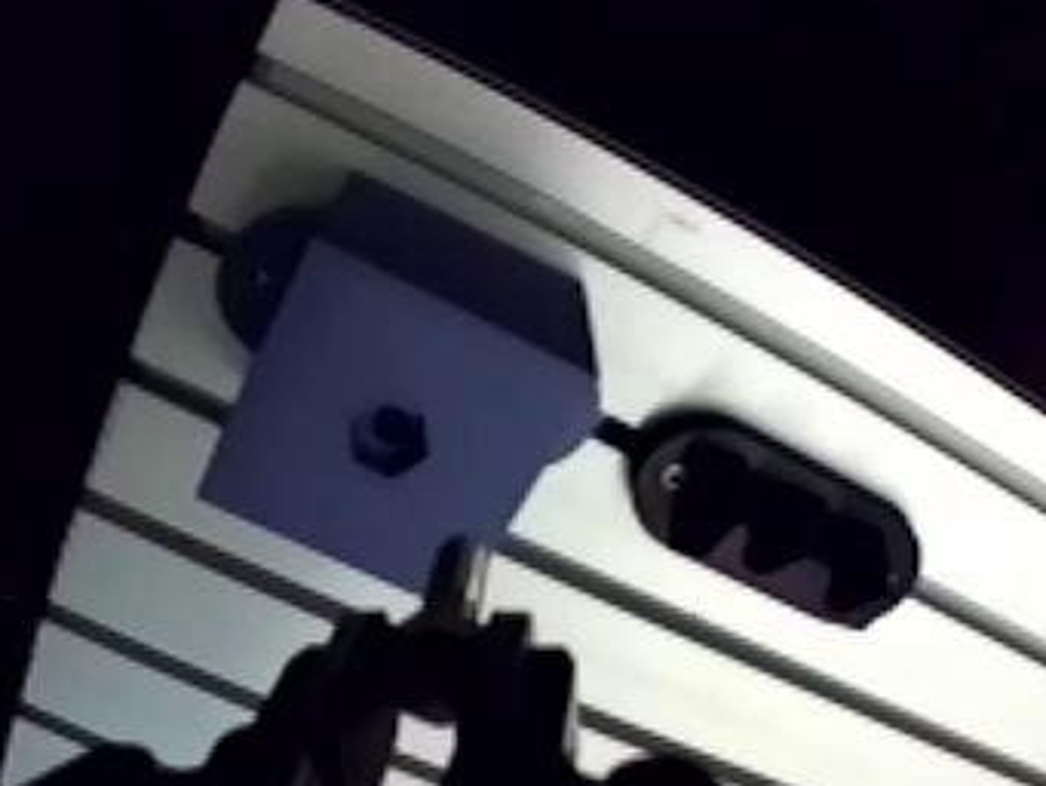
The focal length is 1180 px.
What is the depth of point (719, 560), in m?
0.34
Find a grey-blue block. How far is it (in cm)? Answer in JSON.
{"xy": [418, 400], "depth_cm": 27.2}
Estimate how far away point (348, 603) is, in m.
0.38
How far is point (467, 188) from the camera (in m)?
0.32
